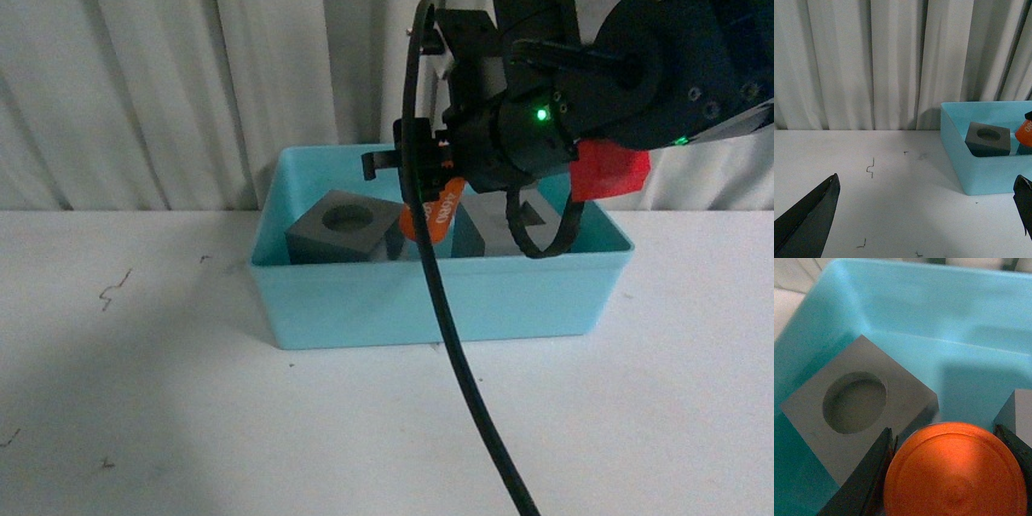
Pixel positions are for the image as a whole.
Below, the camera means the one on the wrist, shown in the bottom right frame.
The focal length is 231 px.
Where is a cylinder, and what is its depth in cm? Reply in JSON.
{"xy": [956, 470], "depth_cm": 7.5}
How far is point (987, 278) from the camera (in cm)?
19.9
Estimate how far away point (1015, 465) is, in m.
0.076
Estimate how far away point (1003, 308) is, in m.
0.218
